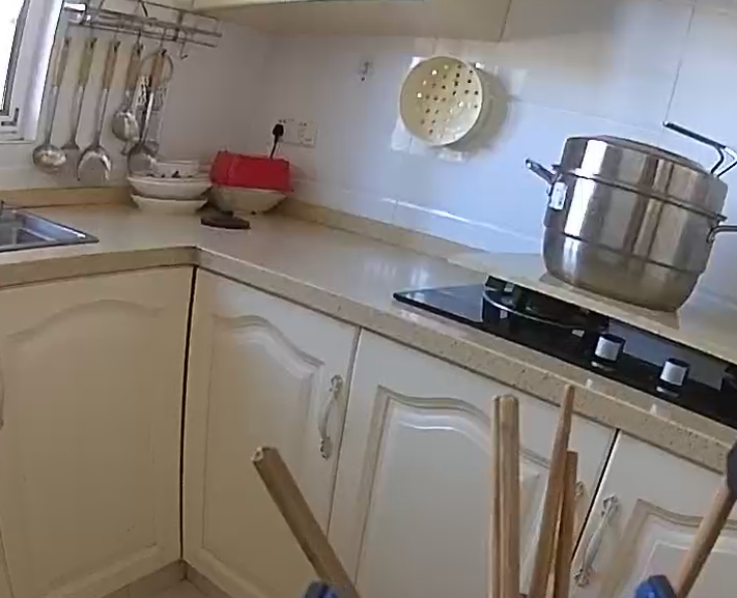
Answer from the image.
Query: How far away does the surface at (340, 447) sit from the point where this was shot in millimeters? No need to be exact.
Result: Roughly 988 millimeters.
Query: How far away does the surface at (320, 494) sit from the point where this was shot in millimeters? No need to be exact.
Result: Roughly 1028 millimeters.
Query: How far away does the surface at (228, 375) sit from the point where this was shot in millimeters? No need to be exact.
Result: Roughly 1143 millimeters.
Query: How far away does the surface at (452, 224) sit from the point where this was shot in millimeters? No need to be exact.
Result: Roughly 1484 millimeters.
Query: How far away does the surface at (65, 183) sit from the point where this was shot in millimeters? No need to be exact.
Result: Roughly 1445 millimeters.
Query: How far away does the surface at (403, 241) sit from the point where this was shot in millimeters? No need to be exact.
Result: Roughly 1536 millimeters.
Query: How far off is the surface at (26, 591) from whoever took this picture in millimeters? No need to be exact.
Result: Estimated at 981 millimeters.
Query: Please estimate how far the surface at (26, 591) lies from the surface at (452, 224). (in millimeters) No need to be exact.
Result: About 1197 millimeters apart.
